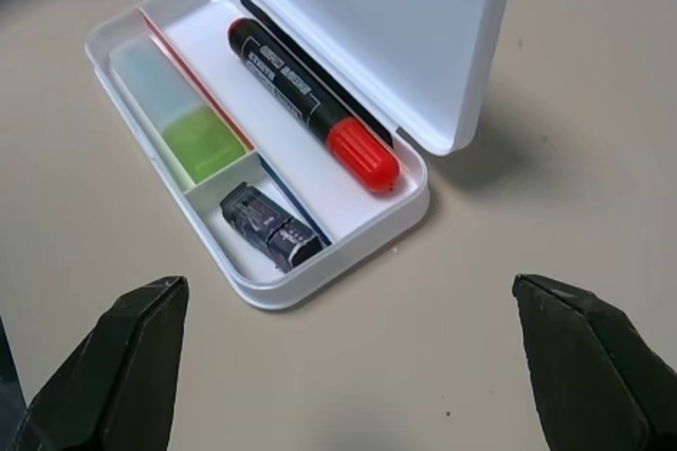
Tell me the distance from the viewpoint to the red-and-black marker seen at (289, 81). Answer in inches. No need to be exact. 10 inches or so.
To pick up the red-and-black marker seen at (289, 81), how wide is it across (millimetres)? The red-and-black marker seen at (289, 81): about 17 millimetres.
